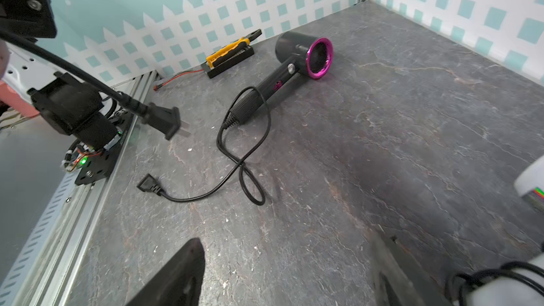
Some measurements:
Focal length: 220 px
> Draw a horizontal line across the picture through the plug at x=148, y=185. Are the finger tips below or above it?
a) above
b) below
b)
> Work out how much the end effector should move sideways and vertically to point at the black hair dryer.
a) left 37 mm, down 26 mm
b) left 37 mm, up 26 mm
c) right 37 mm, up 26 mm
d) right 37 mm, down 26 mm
c)
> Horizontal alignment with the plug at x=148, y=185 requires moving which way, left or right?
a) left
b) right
a)
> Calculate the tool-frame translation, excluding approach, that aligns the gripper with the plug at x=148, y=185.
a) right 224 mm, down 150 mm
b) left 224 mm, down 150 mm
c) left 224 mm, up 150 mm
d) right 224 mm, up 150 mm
b)
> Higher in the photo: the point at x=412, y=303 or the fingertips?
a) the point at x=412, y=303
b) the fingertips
b)
